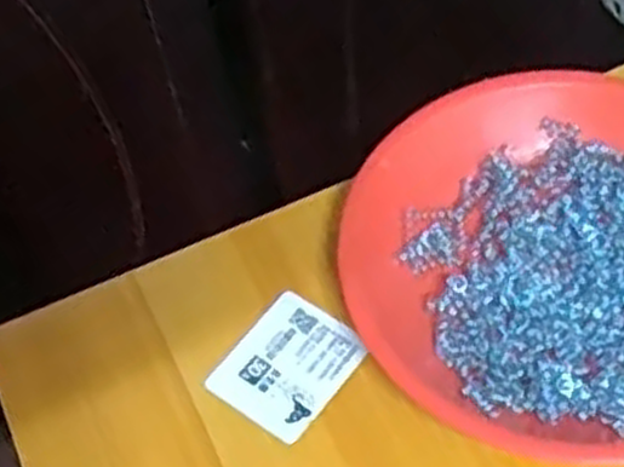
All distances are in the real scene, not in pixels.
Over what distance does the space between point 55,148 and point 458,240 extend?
388mm

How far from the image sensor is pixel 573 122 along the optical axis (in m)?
0.467

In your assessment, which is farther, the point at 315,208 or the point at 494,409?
the point at 315,208

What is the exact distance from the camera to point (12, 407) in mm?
417

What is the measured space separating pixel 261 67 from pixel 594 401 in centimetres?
38.0

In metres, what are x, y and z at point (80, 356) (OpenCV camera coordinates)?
(-0.102, 0.054, 0.427)

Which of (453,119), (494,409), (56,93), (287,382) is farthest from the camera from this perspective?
(56,93)

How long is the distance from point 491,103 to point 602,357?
14.0cm

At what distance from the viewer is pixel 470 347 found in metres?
0.404

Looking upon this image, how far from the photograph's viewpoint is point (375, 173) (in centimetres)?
44.3

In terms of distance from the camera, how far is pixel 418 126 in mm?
458

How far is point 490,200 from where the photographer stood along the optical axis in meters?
0.452

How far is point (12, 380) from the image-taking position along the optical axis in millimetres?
424

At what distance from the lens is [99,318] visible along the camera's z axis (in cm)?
43.7

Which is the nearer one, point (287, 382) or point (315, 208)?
point (287, 382)

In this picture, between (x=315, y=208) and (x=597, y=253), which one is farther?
(x=315, y=208)

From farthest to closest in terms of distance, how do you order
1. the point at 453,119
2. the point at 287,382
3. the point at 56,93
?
the point at 56,93 > the point at 453,119 > the point at 287,382

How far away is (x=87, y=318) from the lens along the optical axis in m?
0.437

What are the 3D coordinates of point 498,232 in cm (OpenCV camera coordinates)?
(8.5, 0.0, 43.8)

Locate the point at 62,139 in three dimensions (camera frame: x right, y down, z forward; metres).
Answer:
(-0.183, -0.068, 0.723)

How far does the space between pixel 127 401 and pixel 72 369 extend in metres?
0.031

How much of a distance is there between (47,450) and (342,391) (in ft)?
0.412

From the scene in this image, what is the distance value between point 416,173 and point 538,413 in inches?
5.12
